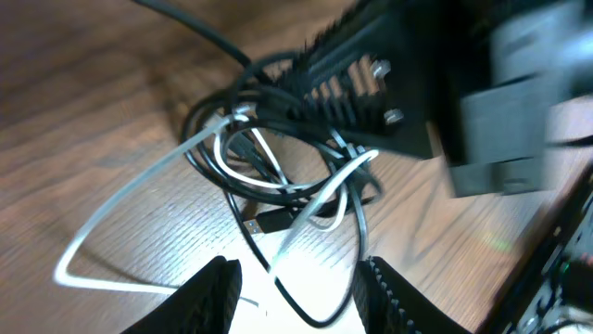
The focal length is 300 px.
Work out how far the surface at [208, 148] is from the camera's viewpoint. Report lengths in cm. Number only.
20.3
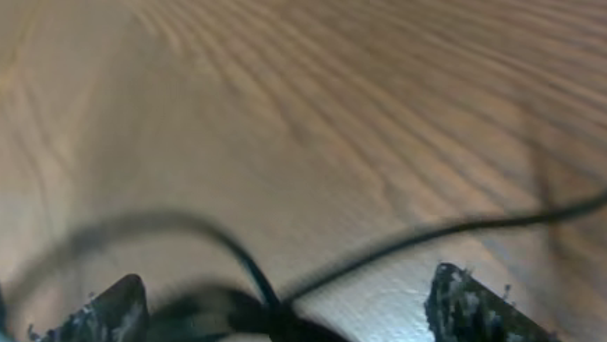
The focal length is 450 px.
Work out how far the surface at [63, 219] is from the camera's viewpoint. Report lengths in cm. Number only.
48.1
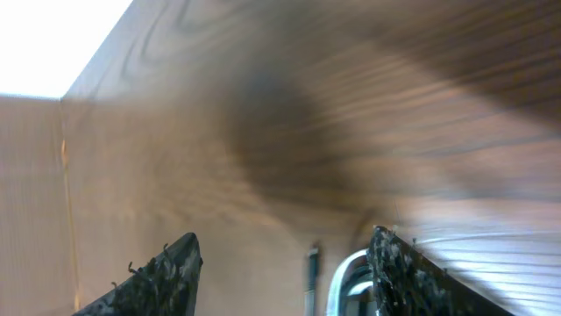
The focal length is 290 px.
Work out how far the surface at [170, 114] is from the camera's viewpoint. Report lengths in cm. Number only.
37.9
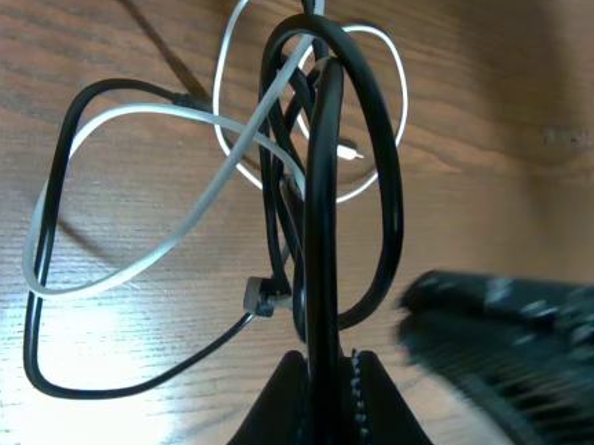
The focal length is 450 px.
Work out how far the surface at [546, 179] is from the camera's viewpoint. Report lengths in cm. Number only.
41.7
